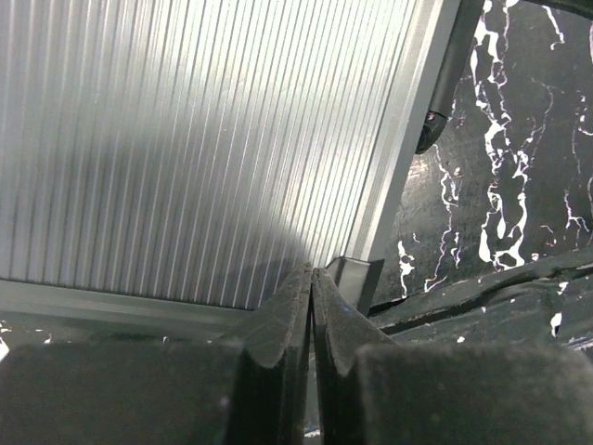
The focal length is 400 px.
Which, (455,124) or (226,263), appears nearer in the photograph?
(226,263)

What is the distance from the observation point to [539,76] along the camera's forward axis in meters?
0.262

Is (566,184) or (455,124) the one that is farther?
(566,184)

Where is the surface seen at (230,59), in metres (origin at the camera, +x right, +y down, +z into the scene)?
(-0.022, -0.054, 0.135)

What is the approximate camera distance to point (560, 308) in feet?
1.065

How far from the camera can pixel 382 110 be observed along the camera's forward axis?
0.148 metres

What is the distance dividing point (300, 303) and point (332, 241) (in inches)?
2.20

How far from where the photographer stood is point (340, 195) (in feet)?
0.501

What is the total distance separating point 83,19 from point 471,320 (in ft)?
1.013

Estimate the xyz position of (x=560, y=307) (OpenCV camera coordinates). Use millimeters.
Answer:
(223, 71, 324)

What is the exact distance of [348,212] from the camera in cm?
15.5

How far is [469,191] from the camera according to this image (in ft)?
0.905

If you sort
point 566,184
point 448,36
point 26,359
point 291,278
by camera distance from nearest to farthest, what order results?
point 26,359, point 291,278, point 448,36, point 566,184

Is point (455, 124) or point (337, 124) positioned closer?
point (337, 124)

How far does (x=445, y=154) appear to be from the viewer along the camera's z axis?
0.870ft

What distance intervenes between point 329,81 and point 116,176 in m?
0.081

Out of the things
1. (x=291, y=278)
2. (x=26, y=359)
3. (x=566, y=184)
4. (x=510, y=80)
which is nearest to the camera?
(x=26, y=359)

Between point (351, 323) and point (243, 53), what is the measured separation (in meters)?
0.096

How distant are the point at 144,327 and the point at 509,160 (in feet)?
0.837

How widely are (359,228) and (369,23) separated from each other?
0.244 ft

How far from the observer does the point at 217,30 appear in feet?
0.433

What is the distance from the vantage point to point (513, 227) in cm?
29.1

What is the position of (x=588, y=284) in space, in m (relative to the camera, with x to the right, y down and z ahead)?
(0.248, 0.053, 0.324)
